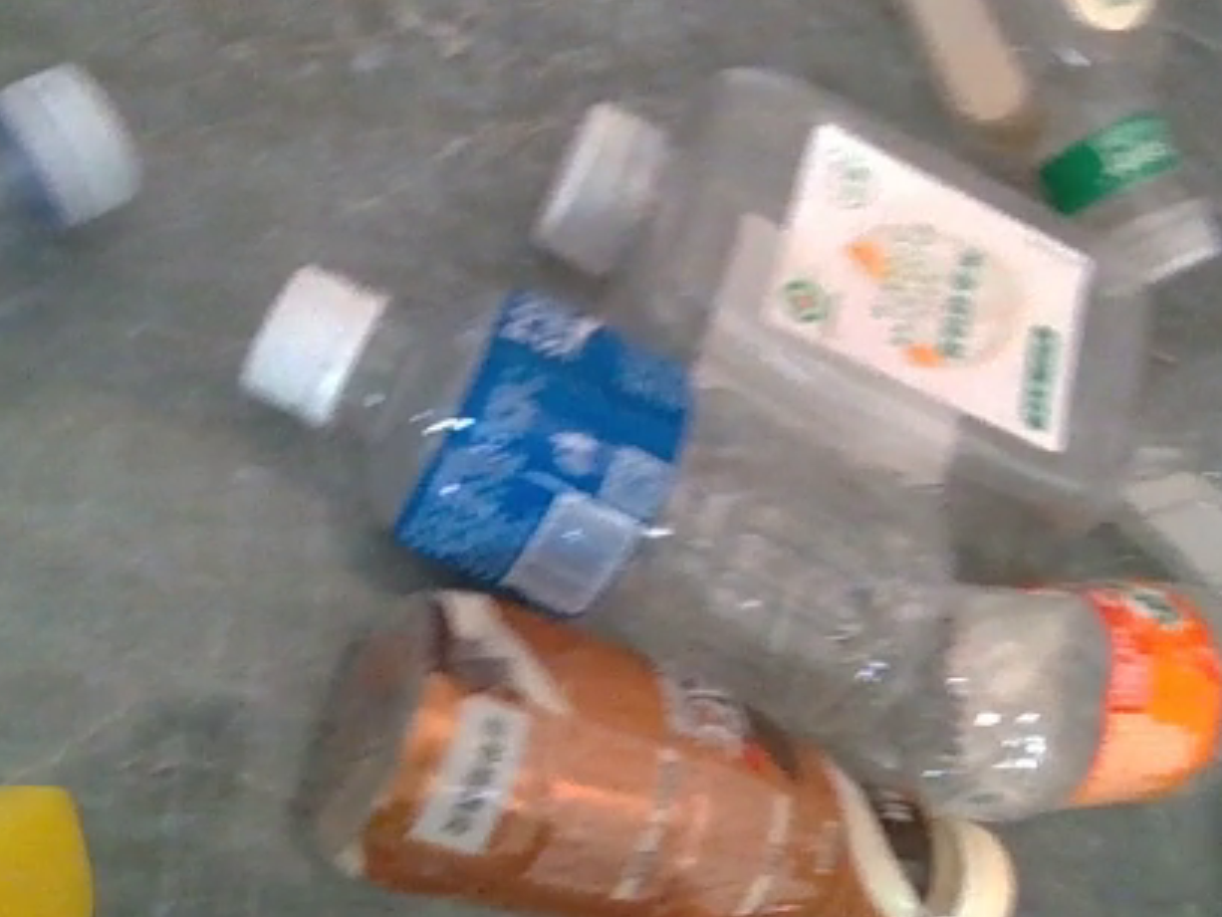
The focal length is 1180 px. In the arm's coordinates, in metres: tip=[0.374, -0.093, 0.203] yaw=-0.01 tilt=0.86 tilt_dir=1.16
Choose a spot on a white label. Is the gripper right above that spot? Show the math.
White label: at (906, 276)
Spot straight below the gripper: (364, 792)
Gap right in the picture ≈ 0.129 m
Gap up in the picture ≈ 0.121 m
Picture right, in the arm's axes = (cos(yaw), sin(yaw)) = (cos(-0.01), sin(-0.01)) = (1.000, -0.010)
Picture up, in the arm's axes = (-sin(yaw), cos(yaw)) = (0.010, 1.000)
Move = gap right × picture right + gap up × picture up = 0.129 × (1.000, -0.010) + 0.121 × (0.010, 1.000) = (0.130, 0.120) m
Goal = tip + move = (0.374, -0.093) + (0.130, 0.120) = (0.504, 0.027) m
Length of the move = √(0.130² + 0.120²) = 0.177 m
Lined up (within 0.02 m)? 0.177 ≥ 0.02, so no
